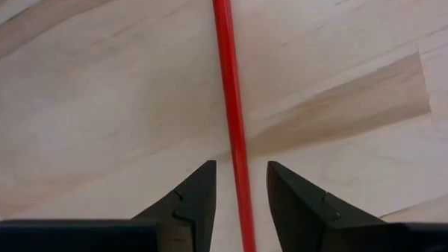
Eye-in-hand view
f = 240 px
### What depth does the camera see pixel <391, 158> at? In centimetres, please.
12.6 cm

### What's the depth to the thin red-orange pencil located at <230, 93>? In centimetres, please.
11.6 cm

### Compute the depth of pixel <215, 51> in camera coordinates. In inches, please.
4.4 in

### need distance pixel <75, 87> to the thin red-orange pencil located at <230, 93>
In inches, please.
3.1 in

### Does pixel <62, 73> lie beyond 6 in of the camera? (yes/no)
no

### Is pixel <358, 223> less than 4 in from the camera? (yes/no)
yes

